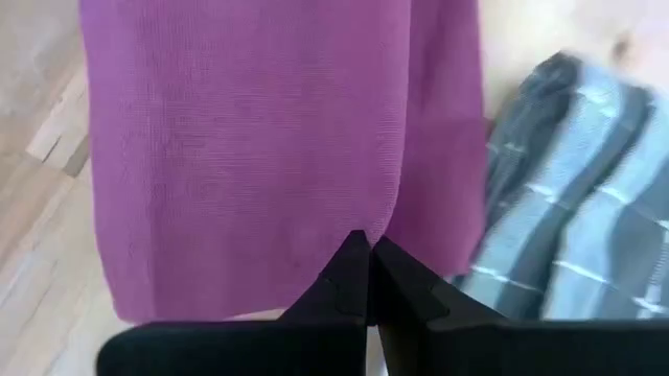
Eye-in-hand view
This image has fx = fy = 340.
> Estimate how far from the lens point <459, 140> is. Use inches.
5.1 in.
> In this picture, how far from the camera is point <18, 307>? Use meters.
0.109 m.
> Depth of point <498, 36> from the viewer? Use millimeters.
134 mm.
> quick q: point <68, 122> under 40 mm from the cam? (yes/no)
No.
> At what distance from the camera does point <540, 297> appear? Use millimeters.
128 mm.
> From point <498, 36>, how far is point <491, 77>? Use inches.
0.7 in.
